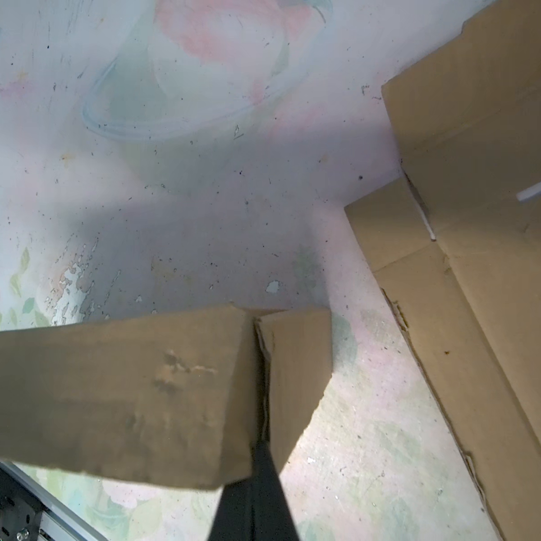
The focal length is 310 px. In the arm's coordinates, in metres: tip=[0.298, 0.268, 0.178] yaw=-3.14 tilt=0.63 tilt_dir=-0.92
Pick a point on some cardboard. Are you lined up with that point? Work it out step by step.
Cardboard: at (137, 399)
Going straight down, the gripper lands at: (245, 458)
Gap right in the image ≈ -0.030 m
Gap up in the image ≈ 0.017 m
Image right, in the arm's axes = (cos(yaw), sin(yaw)) = (cos(-3.14), sin(-3.14)) = (-1.000, -0.002)
Image up, in the arm's axes = (-sin(yaw), cos(yaw)) = (0.002, -1.000)
Move = gap right × image right + gap up × image up = -0.030 × (-1.000, -0.002) + 0.017 × (0.002, -1.000) = (0.030, -0.017) m
New position = tip + move = (0.298, 0.268) + (0.030, -0.017) = (0.328, 0.251) m
Length of the move = √(0.030² + (-0.017)²) = 0.034 m
Lined up (within 0.02 m)? 0.034 ≥ 0.02, so no
